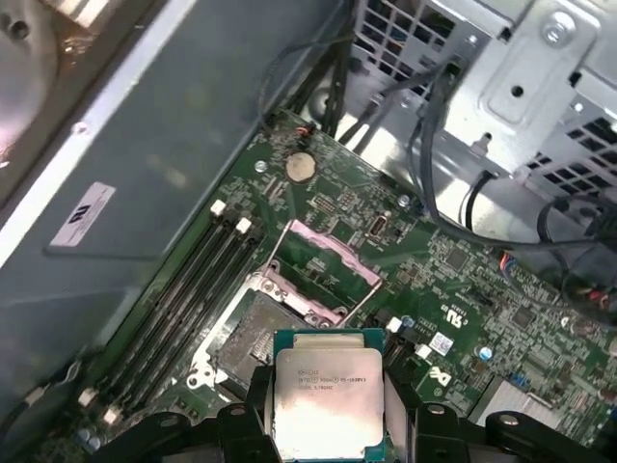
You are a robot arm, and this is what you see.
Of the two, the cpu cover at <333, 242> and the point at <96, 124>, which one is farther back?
The farther one is the cpu cover at <333, 242>.
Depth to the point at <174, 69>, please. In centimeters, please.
Its depth is about 14 centimeters.
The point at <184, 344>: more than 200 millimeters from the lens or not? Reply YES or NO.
YES
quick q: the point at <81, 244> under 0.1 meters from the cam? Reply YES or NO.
NO
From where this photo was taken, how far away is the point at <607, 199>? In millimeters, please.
The depth is 243 millimeters.
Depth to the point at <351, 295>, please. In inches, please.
About 10 inches from the camera.
